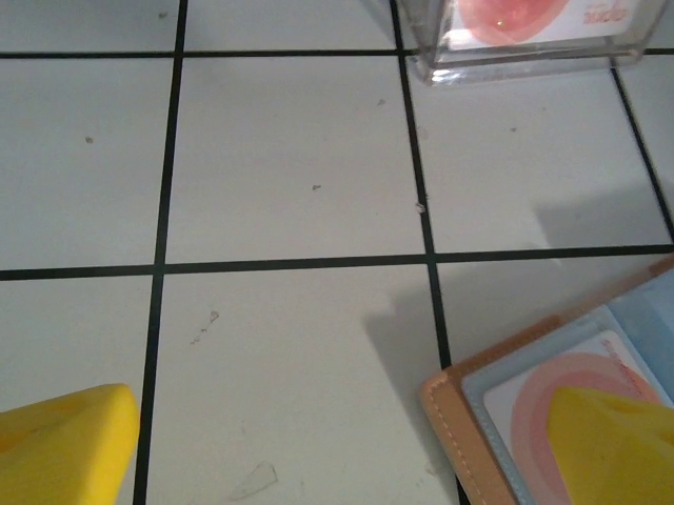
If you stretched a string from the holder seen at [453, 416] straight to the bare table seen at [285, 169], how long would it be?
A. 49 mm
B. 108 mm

B.

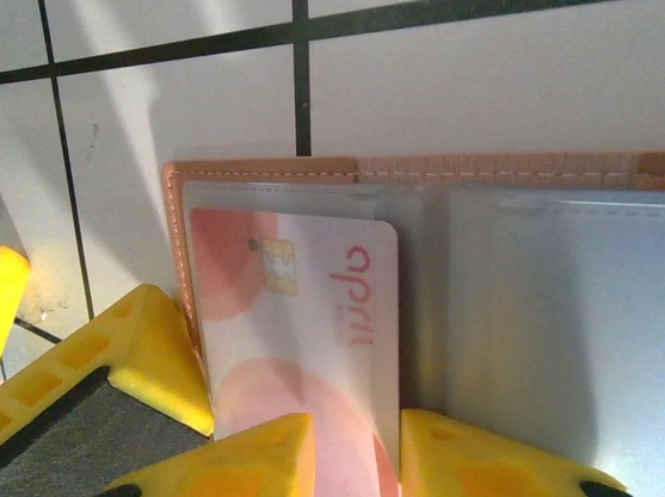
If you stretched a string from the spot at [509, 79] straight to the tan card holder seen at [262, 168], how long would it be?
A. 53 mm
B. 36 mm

A.

